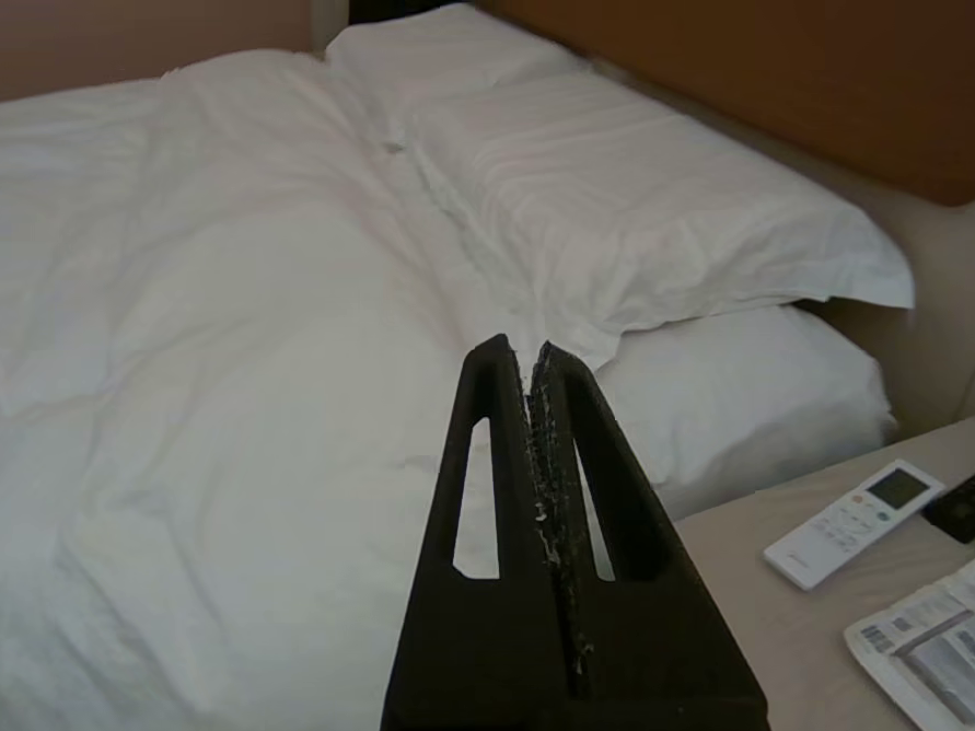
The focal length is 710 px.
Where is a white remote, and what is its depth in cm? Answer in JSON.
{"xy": [812, 550], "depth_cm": 62.5}
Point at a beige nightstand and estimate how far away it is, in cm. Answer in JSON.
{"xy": [837, 720], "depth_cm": 52.6}
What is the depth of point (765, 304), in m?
0.825
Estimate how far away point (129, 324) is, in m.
0.788
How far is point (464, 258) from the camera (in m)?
0.979
